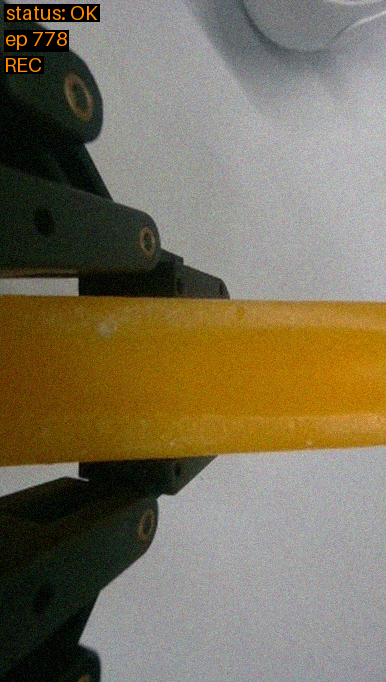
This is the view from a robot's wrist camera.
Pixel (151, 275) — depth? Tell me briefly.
It's 3.3 in away.

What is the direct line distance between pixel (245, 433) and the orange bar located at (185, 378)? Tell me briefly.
0.7 in

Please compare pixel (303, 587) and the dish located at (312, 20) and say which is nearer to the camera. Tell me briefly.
The dish located at (312, 20) is closest.

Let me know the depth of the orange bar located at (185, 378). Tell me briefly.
It's 2.9 in away.

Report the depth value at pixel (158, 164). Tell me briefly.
The depth is 7.3 in.

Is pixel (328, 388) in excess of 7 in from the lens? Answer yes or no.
no

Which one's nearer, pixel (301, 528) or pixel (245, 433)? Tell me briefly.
Pixel (245, 433) is closer to the camera.

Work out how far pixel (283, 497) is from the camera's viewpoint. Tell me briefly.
I'd say 8.5 in.

